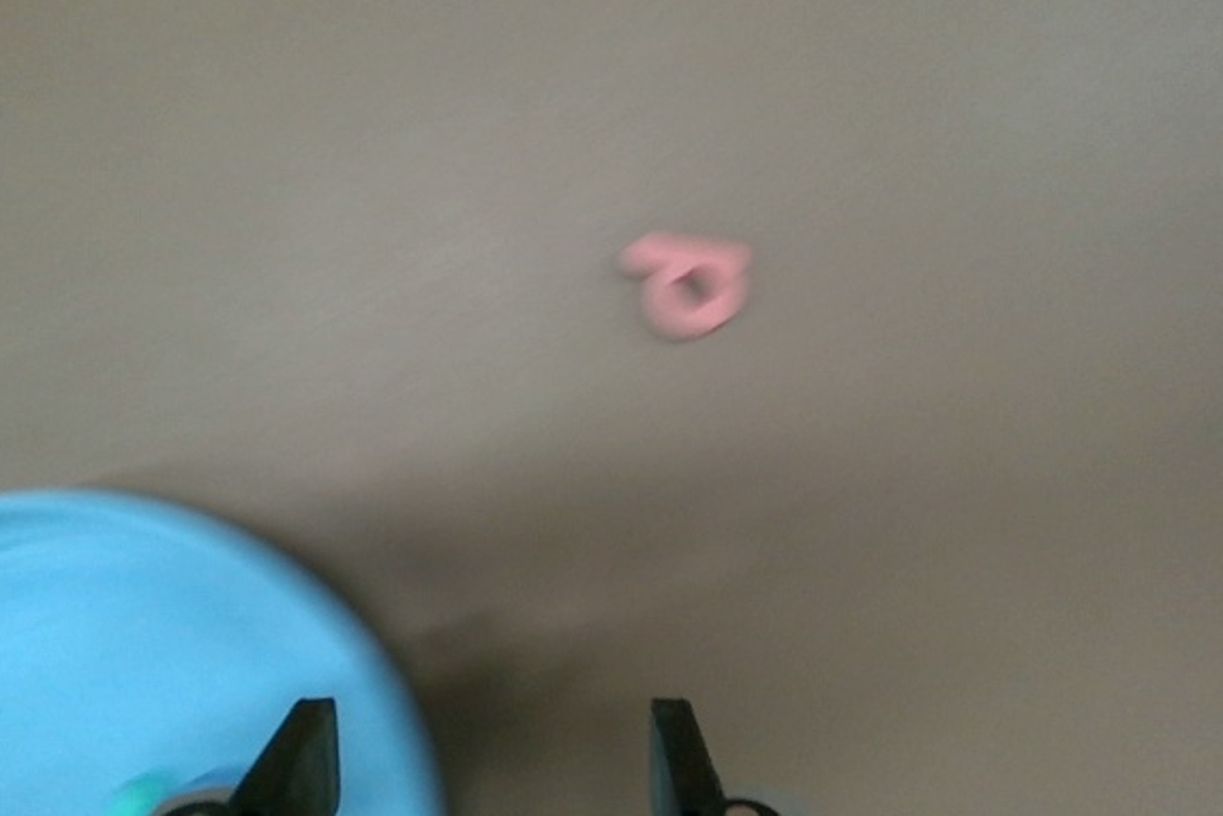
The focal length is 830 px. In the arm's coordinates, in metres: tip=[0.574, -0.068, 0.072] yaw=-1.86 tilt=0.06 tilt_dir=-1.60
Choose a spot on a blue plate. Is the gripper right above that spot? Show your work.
Blue plate: pixel (78, 658)
Going straight down, the gripper lands at: (493, 615)
Offset right in the image ≈ -0.116 m
Offset up in the image ≈ -0.005 m
Image right, in the arm's axes = (cos(yaw), sin(yaw)) = (cos(-1.86), sin(-1.86)) = (-0.285, -0.958)
Image up, in the arm's axes = (-sin(yaw), cos(yaw)) = (0.958, -0.285)
Move = offset right × image right + offset up × image up = -0.116 × (-0.285, -0.958) + (-0.005) × (0.958, -0.285) = (0.028, 0.113) m
Target = tip + move = (0.574, -0.068) + (0.028, 0.113) = (0.602, 0.045) m
Distance to move = √(0.028² + 0.113²) = 0.116 m
Lined up (within 0.02 m)? 0.116 ≥ 0.02, so no
